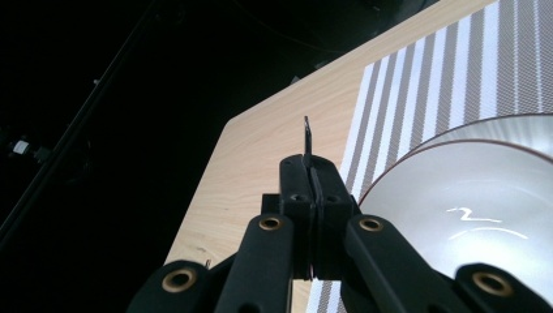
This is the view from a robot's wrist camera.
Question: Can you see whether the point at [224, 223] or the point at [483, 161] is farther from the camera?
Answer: the point at [224, 223]

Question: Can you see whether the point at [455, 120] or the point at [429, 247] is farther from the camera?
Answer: the point at [455, 120]

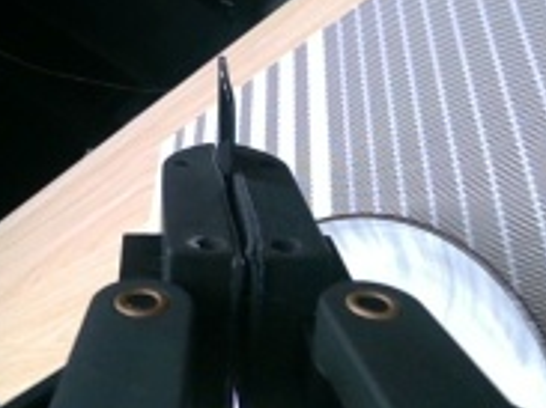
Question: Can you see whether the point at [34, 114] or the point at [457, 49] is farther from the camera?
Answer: the point at [34, 114]

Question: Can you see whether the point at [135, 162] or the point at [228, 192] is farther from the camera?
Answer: the point at [135, 162]

